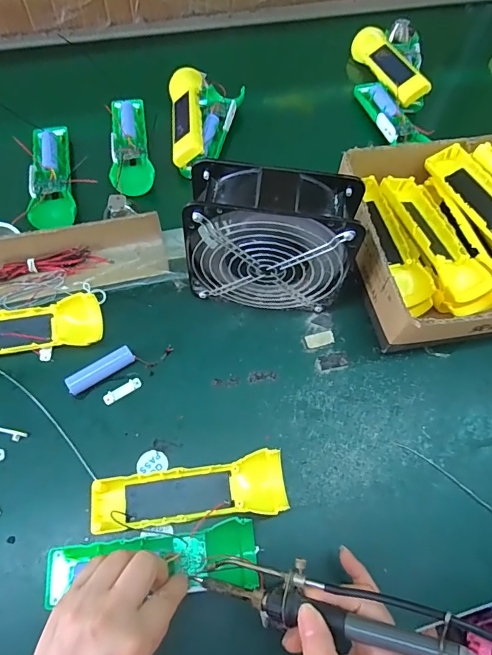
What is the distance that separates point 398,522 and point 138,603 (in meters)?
0.233

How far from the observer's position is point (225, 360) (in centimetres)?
44.3

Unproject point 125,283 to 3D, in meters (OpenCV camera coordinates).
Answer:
(-0.133, -0.049, 0.479)

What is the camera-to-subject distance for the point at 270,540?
0.372 metres

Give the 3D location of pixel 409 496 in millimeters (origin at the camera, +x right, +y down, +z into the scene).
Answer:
(149, 154, 393)

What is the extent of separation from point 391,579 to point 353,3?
92.6 centimetres

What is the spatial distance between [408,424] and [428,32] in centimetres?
88.5

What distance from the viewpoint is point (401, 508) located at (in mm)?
389

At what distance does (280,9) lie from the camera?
770mm

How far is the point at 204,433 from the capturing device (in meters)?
0.411

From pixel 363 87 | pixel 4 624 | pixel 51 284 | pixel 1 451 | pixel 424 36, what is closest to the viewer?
pixel 4 624

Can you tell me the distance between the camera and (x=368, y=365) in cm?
44.9

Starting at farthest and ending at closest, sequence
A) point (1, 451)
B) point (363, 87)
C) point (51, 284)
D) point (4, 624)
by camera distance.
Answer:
1. point (363, 87)
2. point (51, 284)
3. point (1, 451)
4. point (4, 624)

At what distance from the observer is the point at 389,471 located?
1.319 feet

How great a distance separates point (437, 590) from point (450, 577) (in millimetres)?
16

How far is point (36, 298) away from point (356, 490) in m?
0.376

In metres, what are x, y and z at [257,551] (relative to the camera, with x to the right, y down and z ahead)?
(0.010, 0.190, 0.366)

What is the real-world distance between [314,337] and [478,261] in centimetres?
18.1

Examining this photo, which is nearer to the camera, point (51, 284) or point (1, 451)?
point (1, 451)

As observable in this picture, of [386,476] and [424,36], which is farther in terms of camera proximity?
[424,36]

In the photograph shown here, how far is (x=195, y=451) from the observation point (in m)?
0.403

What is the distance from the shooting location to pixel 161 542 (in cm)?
34.9

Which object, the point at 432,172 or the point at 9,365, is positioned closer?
the point at 9,365
